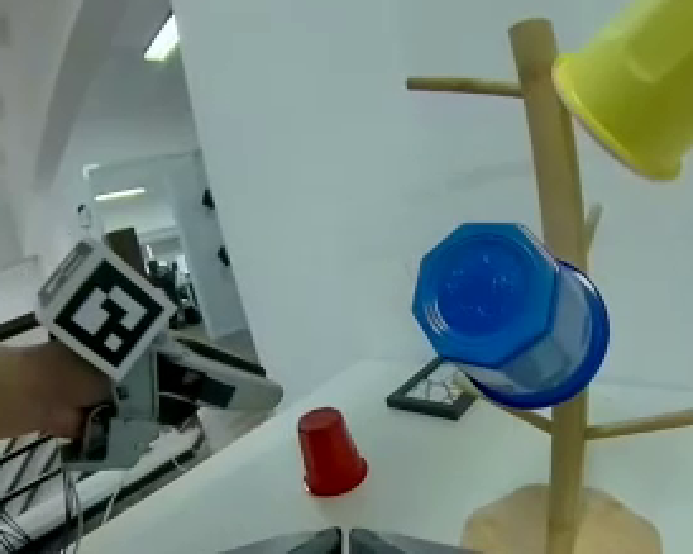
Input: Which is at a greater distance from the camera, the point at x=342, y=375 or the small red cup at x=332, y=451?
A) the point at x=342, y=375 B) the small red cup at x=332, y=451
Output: A) the point at x=342, y=375
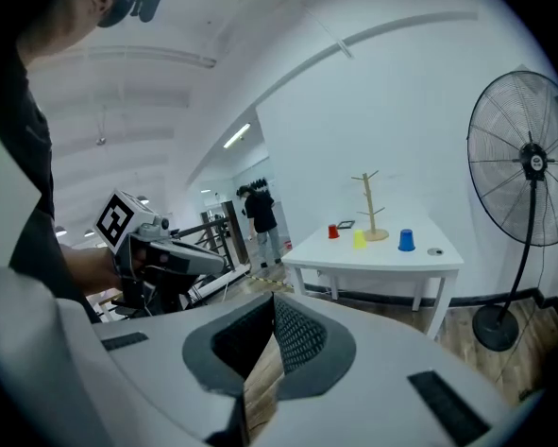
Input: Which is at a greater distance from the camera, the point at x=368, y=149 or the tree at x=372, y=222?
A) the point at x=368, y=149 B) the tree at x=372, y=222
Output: A) the point at x=368, y=149
